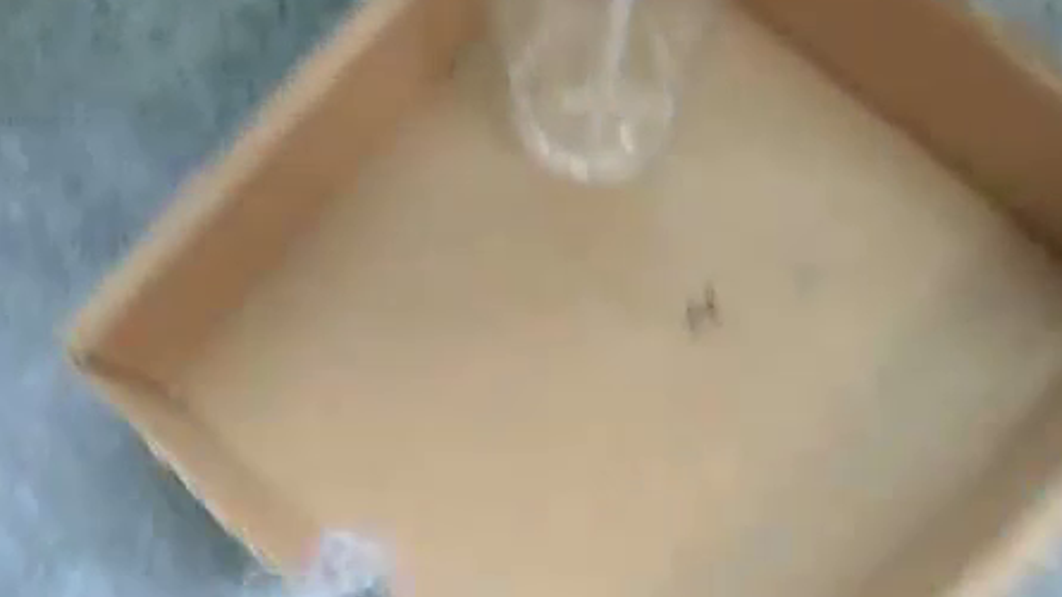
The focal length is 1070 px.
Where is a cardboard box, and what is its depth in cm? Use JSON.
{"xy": [702, 442], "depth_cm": 21.8}
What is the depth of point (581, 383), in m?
0.221
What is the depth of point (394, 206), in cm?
22.7
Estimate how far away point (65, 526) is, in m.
0.236
